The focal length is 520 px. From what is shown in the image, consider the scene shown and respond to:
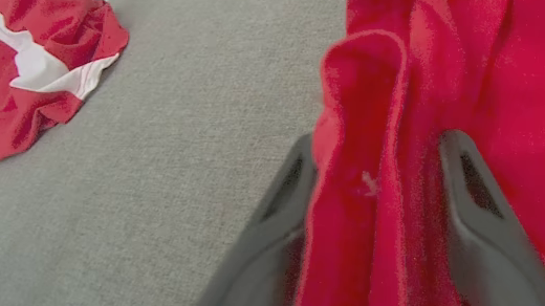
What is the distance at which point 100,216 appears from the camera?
28.9 cm

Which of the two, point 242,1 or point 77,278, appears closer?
point 77,278

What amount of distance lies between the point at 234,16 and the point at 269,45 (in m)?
0.064

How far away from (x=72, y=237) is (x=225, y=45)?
0.129 meters

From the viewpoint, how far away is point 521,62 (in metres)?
0.126

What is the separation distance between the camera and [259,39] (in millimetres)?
282

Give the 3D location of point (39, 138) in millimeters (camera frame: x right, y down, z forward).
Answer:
(-163, -11, 415)

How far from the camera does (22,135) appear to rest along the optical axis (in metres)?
0.413

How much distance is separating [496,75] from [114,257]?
197 millimetres

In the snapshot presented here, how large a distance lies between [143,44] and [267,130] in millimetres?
201

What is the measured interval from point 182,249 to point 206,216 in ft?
0.054

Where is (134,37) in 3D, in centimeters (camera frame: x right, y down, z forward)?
(-10.2, -8.9, 42.1)

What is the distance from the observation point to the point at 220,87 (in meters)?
0.278

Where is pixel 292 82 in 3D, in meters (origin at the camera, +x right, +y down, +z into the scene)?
(0.009, -0.033, 0.239)

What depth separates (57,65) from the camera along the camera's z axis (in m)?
0.413

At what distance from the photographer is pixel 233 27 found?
31.3 cm

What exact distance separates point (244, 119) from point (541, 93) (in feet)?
0.487

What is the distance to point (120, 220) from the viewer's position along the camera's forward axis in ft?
0.896

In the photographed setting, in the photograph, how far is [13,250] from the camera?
0.344 meters
